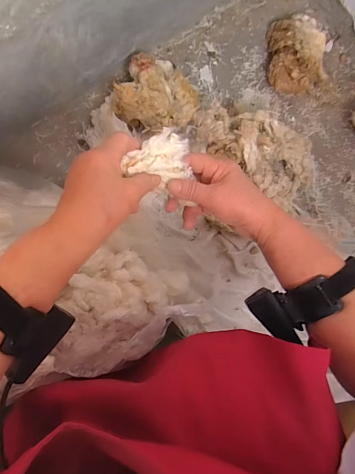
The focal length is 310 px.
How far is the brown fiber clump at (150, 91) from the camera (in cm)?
52.3
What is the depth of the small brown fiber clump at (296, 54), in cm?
56.4
